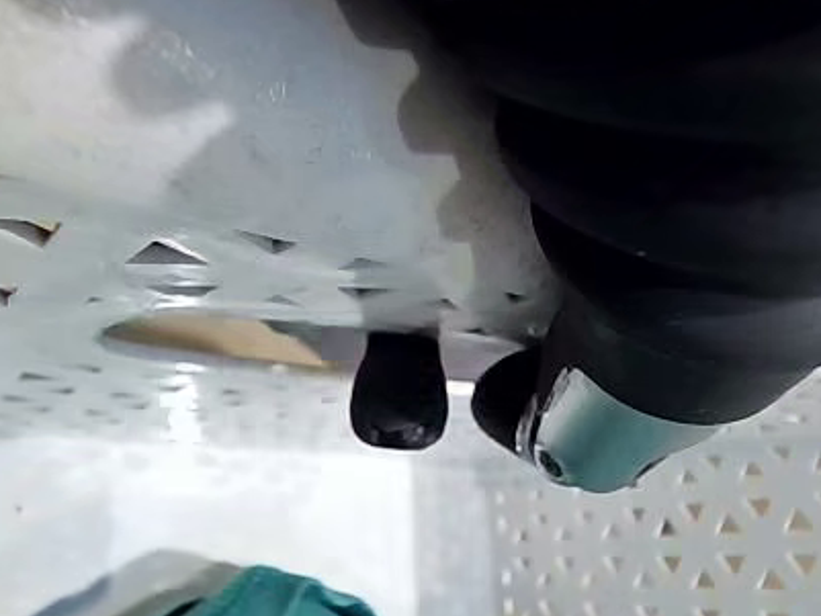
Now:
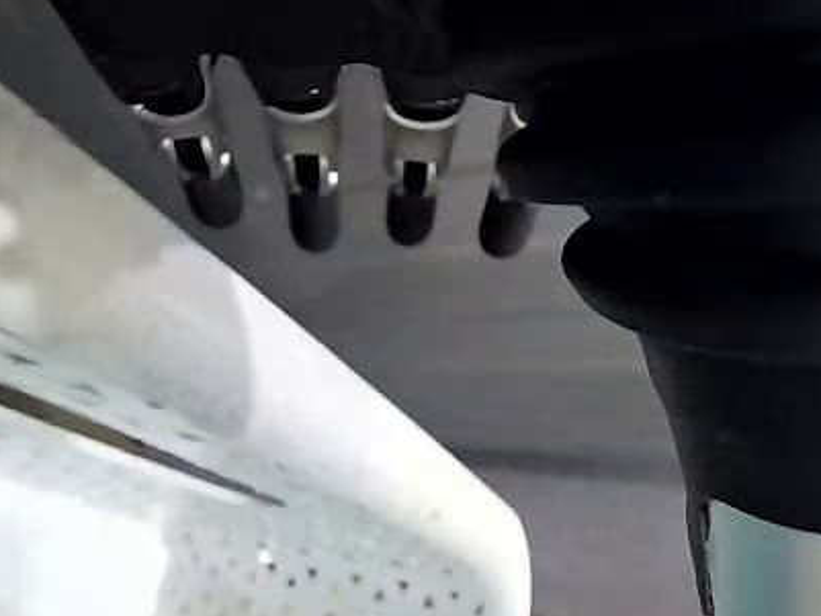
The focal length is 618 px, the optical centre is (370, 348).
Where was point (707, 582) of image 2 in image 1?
on the gripper
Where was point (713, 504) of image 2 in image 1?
on the gripper
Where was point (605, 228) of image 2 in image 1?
on the gripper
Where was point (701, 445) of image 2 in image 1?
on the gripper
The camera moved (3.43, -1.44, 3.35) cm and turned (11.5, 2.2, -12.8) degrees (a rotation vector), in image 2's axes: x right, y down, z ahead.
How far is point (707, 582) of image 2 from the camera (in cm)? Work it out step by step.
Same point in image 1: it moves with the camera, so can't triangulate
Depth by eye ≈ 8.5 cm
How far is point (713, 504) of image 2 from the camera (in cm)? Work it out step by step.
Same point in image 1: it moves with the camera, so can't triangulate
Depth by eye ≈ 7.4 cm
